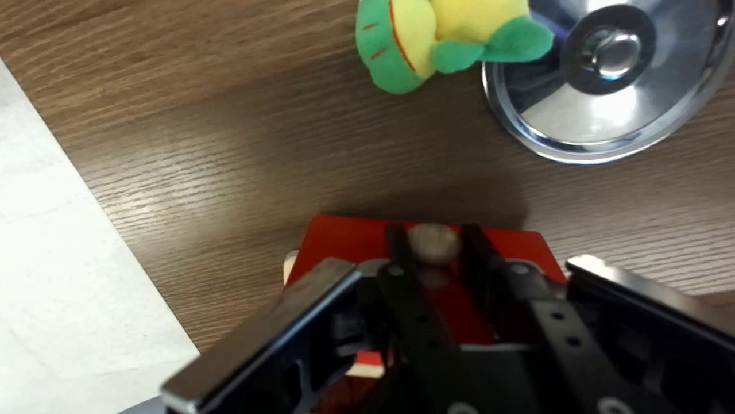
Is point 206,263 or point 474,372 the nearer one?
point 474,372

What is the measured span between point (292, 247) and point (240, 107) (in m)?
0.08

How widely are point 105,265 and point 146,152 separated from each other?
109.3 centimetres

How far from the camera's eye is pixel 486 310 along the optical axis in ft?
0.43

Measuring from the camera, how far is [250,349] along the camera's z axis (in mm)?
92

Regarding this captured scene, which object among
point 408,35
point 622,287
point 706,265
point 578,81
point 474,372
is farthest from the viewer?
point 706,265

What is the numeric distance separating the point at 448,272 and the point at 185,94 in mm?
147

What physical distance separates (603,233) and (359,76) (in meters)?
0.14

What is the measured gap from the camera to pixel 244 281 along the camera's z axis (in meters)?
0.26

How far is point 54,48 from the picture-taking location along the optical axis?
0.20 metres

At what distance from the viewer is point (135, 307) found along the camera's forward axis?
1.19m

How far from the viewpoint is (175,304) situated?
27.1 cm

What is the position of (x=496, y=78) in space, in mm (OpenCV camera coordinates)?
(54, -55, 177)

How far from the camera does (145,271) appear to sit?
260 millimetres

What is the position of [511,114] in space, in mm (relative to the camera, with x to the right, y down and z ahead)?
(62, -41, 184)

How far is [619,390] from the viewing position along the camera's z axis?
73 millimetres

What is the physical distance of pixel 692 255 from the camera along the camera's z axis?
213mm

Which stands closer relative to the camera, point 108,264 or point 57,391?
point 108,264

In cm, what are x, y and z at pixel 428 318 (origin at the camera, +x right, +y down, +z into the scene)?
(1.4, 2.5, 9.7)

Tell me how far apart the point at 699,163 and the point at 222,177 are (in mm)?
228

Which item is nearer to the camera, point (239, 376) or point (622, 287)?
point (239, 376)

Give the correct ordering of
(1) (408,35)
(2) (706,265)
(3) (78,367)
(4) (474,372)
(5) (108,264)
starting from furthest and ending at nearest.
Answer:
(3) (78,367), (5) (108,264), (2) (706,265), (1) (408,35), (4) (474,372)

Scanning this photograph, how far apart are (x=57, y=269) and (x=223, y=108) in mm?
1246
